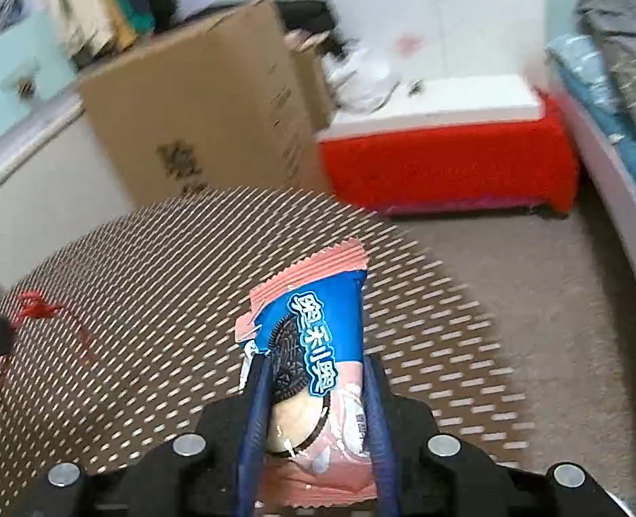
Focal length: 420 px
[request] Looking at this photo, what's the depth of the spot at pixel (551, 128) in inches?
[reply] approx. 40.0 inches
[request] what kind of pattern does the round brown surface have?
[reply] rows of small white dashes
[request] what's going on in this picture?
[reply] a gripper is holding a small pink and blue snack packet over a round brown patterned surface, with a cardboard box and a red-covered piece of furniture in the background.
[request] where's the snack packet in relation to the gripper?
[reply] it's between the gripper's two fingers.
[request] The table at (111, 320) is how far from the camera in inches?
[reply] approx. 12.3 inches
